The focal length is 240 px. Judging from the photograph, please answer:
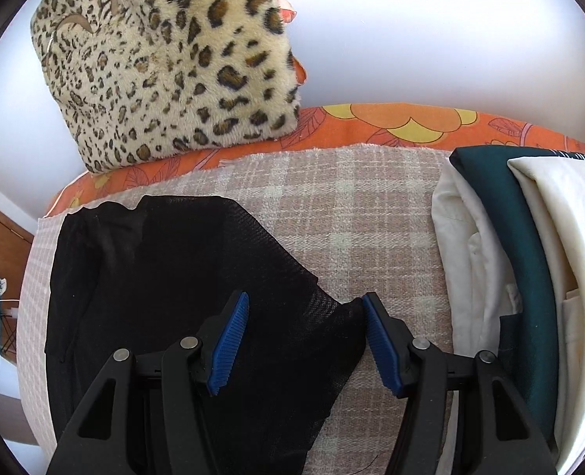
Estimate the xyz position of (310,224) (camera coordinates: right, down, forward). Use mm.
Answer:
(11, -8, 146)

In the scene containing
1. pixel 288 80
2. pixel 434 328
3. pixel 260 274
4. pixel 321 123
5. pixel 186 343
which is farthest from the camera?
pixel 321 123

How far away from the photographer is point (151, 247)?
16.9 centimetres

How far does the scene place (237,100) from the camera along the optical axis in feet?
0.557

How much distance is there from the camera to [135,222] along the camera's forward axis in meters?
0.187

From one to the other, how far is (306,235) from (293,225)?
0.035ft

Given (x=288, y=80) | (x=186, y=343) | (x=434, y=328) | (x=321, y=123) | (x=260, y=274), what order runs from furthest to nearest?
1. (x=321, y=123)
2. (x=288, y=80)
3. (x=260, y=274)
4. (x=434, y=328)
5. (x=186, y=343)

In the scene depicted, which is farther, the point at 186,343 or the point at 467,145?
the point at 467,145

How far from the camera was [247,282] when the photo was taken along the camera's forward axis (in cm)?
13.5

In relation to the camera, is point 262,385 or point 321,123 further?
point 321,123

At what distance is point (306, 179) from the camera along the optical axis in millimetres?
162

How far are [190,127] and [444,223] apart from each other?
0.214 m

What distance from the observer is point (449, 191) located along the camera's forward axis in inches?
4.54

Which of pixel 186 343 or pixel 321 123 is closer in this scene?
pixel 186 343

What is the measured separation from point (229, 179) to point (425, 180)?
142 millimetres

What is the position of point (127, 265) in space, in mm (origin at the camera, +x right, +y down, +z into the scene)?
(-141, 23, 171)

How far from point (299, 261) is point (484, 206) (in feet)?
0.333

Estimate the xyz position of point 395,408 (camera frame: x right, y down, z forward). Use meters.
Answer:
(0.050, 0.085, 0.089)

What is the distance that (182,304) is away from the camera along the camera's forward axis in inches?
5.57

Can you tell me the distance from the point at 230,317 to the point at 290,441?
0.253ft

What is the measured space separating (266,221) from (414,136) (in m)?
0.135

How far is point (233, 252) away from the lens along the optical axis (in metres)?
0.146

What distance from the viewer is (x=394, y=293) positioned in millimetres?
116
